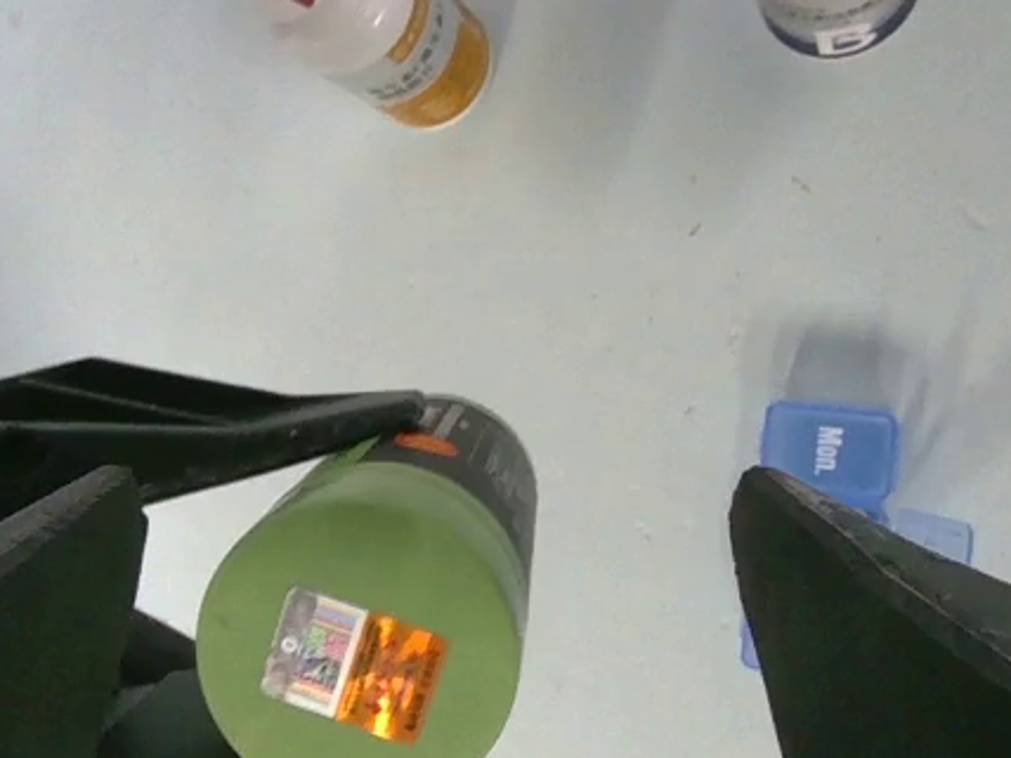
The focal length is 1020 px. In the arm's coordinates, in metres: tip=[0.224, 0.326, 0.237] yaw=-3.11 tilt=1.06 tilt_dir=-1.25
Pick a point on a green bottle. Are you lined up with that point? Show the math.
Green bottle: at (367, 603)
Going straight down, the gripper lands at: (436, 493)
Offset right in the image ≈ -0.010 m
Offset up in the image ≈ -0.016 m
Image right, in the arm's axes = (cos(yaw), sin(yaw)) = (cos(-3.11), sin(-3.11)) = (-1.000, -0.032)
Image up, in the arm's axes = (-sin(yaw), cos(yaw)) = (0.032, -1.000)
Move = offset right × image right + offset up × image up = -0.010 × (-1.000, -0.032) + (-0.016) × (0.032, -1.000) = (0.009, 0.016) m
Goal = tip + move = (0.224, 0.326) + (0.009, 0.016) = (0.233, 0.342) m
Distance to move = √(0.009² + 0.016²) = 0.018 m
Lined up (within 0.02 m)? 0.018 < 0.02, so yes
